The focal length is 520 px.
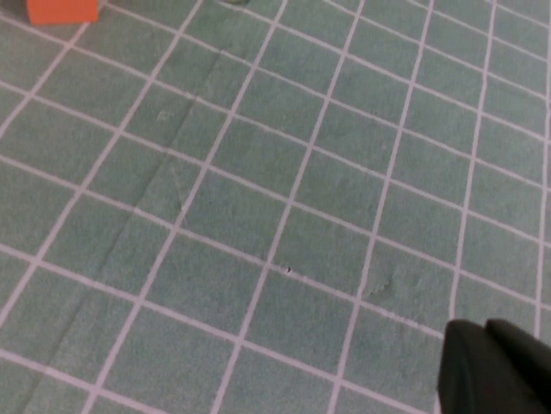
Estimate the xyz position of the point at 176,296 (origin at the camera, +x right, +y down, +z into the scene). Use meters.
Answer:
(-0.043, 0.038, 0.238)

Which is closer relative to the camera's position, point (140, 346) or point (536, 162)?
point (140, 346)

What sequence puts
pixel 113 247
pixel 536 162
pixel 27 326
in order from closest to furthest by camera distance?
1. pixel 27 326
2. pixel 113 247
3. pixel 536 162

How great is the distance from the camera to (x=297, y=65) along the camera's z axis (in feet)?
1.071

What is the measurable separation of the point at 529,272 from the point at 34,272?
0.256 m

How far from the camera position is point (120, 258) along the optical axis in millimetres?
240

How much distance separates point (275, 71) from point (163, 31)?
71 mm

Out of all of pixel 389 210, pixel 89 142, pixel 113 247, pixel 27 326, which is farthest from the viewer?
pixel 389 210

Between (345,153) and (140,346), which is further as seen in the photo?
(345,153)

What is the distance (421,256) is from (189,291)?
126 millimetres

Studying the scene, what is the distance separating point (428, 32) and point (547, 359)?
32.8 centimetres

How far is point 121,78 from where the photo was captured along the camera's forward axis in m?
0.289

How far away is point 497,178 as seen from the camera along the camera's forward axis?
0.322 meters

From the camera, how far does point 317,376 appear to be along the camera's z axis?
0.237 m

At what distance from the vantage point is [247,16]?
33.6 cm

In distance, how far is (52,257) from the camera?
0.234 m

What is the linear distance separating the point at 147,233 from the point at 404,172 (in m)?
0.153

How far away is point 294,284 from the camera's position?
255 mm

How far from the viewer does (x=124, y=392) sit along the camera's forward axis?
21.6cm

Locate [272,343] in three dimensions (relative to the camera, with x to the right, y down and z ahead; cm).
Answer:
(0.1, 6.0, 23.9)

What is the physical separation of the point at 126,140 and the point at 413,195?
0.162 metres

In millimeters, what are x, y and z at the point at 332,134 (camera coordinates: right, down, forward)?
(37, -47, 307)

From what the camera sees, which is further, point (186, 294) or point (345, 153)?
point (345, 153)
